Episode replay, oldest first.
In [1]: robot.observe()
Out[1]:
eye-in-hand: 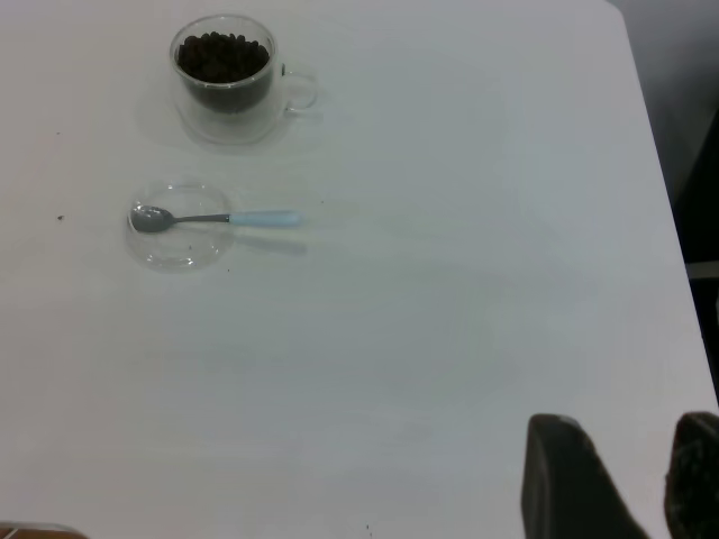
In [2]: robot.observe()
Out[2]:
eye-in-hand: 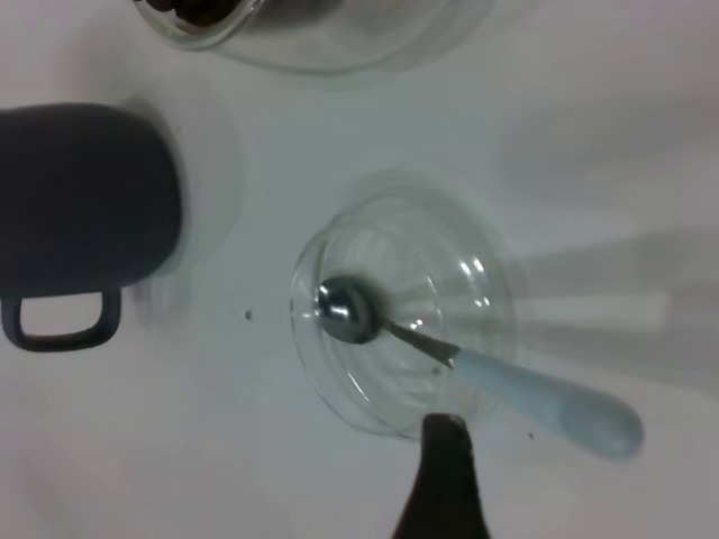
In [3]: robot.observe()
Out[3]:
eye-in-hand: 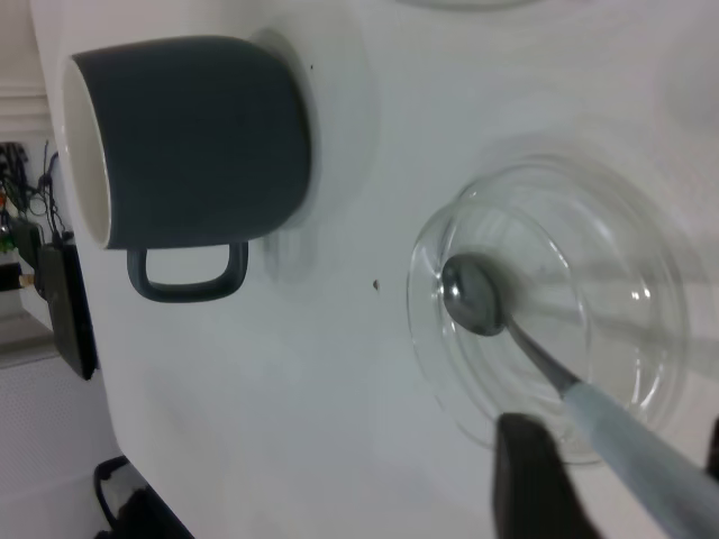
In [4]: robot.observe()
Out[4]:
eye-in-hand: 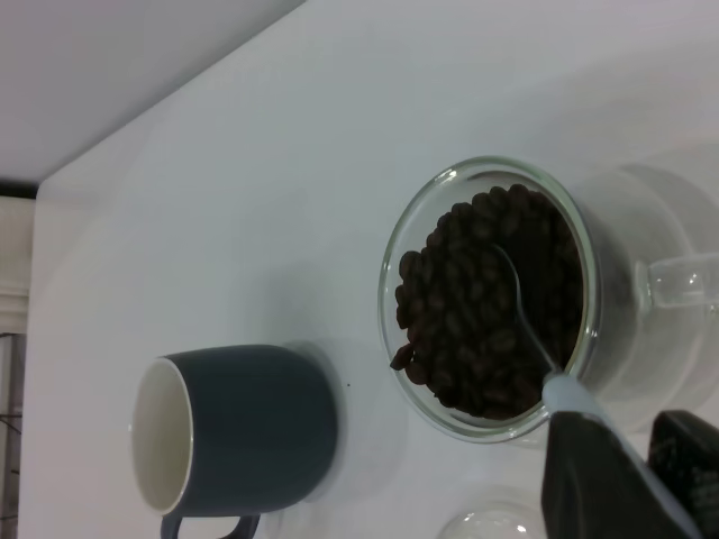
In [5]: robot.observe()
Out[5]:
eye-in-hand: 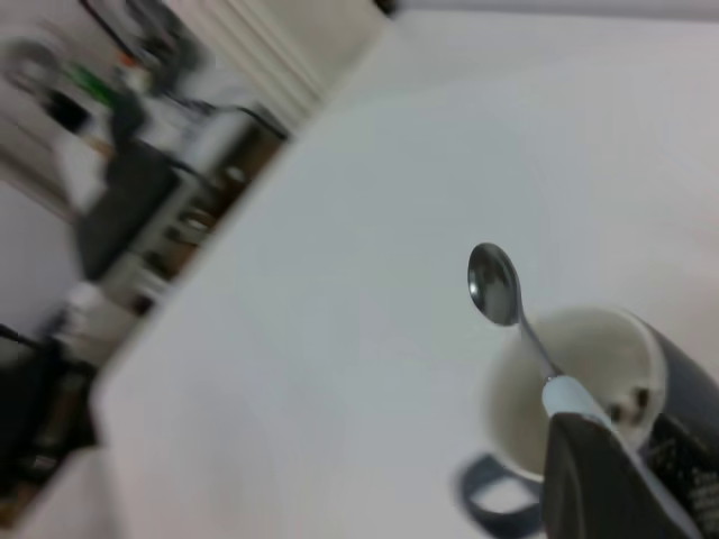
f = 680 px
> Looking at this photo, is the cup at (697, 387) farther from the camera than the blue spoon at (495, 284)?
yes
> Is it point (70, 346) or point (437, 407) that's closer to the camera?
point (437, 407)
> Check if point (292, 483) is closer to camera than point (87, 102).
yes
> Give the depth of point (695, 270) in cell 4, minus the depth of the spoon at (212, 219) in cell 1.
-0.330 m
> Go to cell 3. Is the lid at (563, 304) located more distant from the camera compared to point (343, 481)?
no
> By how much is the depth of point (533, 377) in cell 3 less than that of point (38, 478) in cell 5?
1.993 m
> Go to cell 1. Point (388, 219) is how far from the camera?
0.574 m
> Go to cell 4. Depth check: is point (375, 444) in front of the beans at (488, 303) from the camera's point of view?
no
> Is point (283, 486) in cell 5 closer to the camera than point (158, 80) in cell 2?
no
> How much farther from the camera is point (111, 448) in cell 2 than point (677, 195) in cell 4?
0.208 m
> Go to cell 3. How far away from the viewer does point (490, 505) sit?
0.244 m
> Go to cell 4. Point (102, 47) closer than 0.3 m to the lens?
no
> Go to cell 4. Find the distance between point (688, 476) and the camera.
0.113 m
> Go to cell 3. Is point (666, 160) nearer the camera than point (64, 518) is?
yes
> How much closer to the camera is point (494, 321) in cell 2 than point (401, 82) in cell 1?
0.441 m
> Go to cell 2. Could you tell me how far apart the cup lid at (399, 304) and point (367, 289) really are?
0.015 m
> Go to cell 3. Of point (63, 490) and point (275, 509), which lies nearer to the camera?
point (275, 509)
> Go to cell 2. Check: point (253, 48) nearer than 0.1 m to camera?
no
